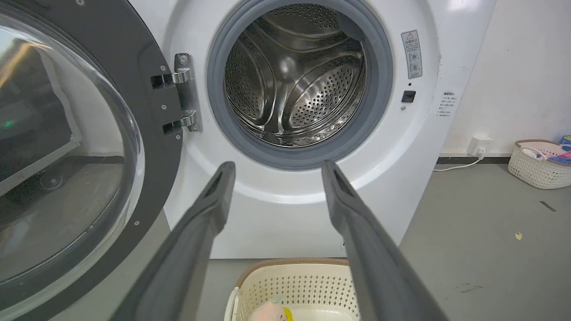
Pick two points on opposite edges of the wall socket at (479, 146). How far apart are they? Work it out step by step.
True size ≈ 12.1 cm
Endpoints: (476, 156), (484, 133)
Size in pixels = √((484 - 476)² + (156 - 133)²) = 24 px
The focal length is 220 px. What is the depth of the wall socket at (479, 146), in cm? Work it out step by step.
Depth = focal length × true size / size in pixels = 220 × 12.1 / 24 = 110.9 cm
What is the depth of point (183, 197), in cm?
48.7
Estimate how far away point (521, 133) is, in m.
1.059
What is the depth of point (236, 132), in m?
0.435
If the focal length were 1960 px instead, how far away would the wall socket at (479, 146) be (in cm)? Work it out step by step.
Depth = focal length × true size / size in pixels = 1960 × 12.1 / 24 = 988.2 cm
